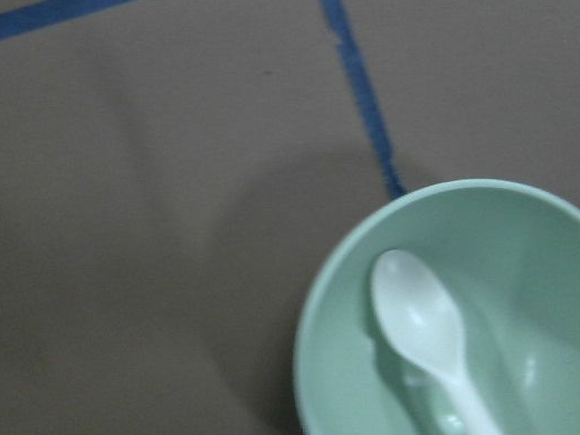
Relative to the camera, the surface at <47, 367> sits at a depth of 22.3 cm.
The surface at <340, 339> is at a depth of 23.3 cm.
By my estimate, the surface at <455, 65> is 24.4 cm from the camera.
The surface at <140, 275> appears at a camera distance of 22.6 cm.
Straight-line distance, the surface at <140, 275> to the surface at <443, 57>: 17.0 cm.
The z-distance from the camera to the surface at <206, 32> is 22.5 cm.
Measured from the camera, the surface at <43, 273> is 22.0 cm away.
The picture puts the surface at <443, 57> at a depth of 24.3 cm.
